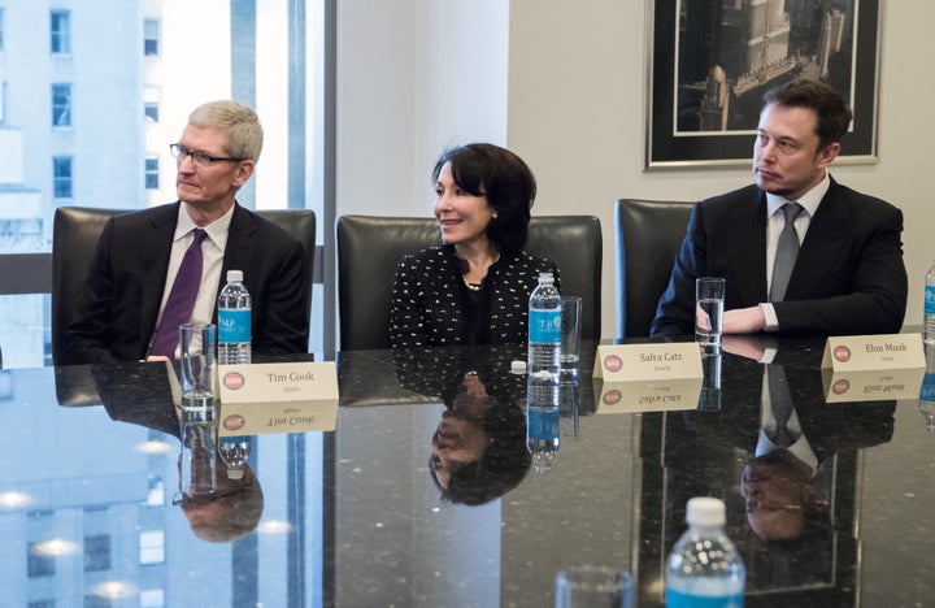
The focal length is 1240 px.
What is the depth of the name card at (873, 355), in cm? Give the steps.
Opposite edges: (823, 355), (924, 350)
Physical size ~ 21.8 cm
Size in the image = sqrt((924 - 823)**2 + (355 - 350)**2) = 101 px
Distance = focal length * physical size / size in the image = 1240 * 21.8 / 101 = 267.6 cm
